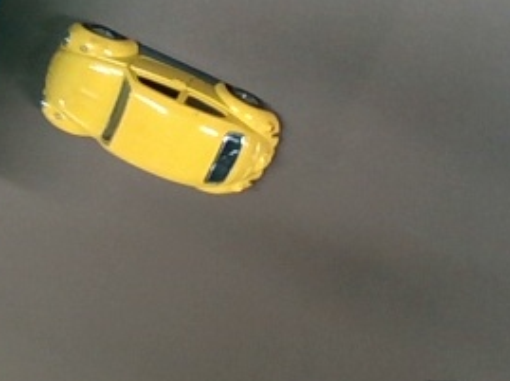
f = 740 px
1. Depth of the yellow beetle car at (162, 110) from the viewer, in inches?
12.0 inches.
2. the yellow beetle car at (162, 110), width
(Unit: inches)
1.9 inches.
